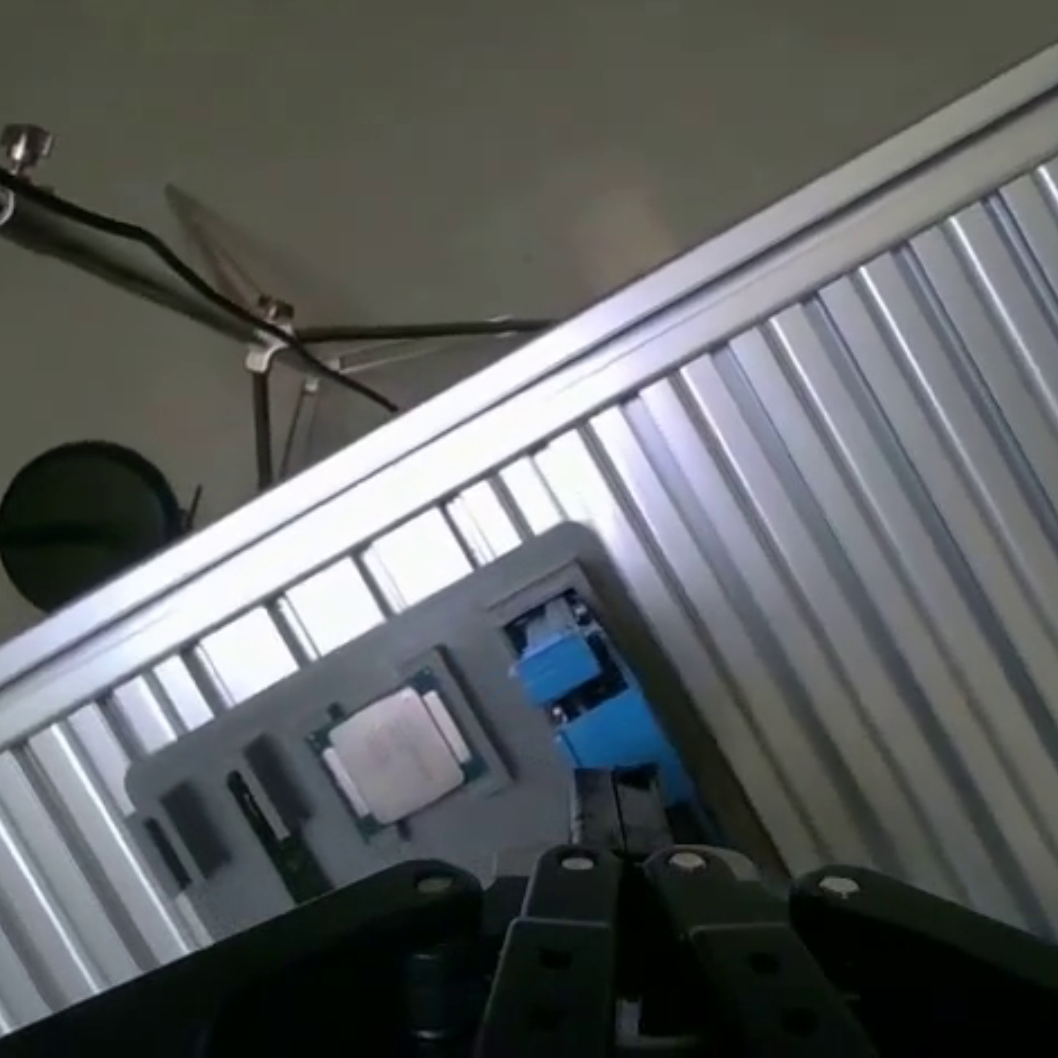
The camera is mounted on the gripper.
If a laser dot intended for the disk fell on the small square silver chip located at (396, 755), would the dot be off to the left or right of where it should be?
left
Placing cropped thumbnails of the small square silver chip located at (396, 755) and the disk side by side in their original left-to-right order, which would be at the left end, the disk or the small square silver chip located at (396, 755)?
the small square silver chip
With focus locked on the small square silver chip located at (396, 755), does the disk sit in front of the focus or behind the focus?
in front of the focus
